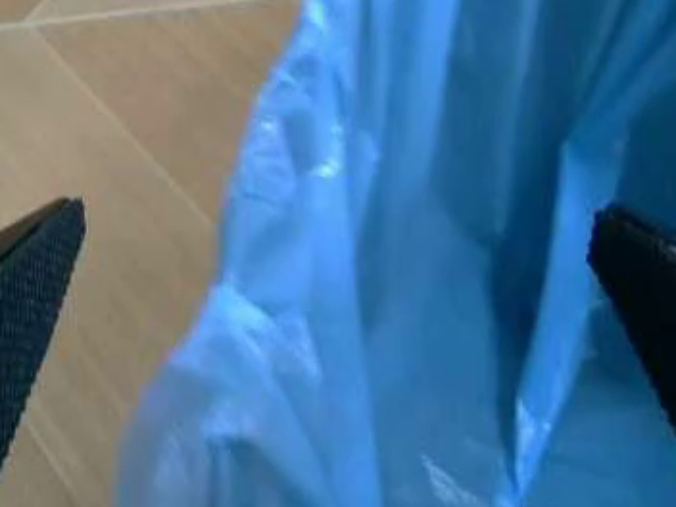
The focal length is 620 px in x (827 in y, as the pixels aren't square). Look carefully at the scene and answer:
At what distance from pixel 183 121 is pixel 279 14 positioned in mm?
94

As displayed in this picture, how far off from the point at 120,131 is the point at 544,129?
0.965ft

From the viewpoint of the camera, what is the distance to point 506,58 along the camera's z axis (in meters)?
0.198

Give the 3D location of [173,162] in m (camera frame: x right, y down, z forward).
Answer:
(-0.110, -0.046, 0.407)

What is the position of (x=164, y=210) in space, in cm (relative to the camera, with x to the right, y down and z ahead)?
(-11.3, -2.1, 39.4)

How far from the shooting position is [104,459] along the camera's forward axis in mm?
341

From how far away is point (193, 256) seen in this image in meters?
0.384

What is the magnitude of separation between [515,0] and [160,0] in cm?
33.7

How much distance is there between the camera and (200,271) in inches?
15.05

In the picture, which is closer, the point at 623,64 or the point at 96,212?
the point at 623,64

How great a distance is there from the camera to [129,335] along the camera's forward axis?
14.37 inches

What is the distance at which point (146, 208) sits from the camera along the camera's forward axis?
395mm

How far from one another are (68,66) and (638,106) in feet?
1.223

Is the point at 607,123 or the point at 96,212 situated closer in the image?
the point at 607,123

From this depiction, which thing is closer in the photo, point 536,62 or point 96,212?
point 536,62

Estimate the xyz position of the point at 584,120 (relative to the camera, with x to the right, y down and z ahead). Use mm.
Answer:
(85, -35, 223)

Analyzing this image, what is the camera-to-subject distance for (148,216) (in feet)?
1.290

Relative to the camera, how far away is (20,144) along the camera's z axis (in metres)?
0.410

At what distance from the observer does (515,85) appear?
0.206 meters

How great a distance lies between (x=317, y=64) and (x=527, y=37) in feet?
0.258

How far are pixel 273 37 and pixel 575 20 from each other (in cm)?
28.1
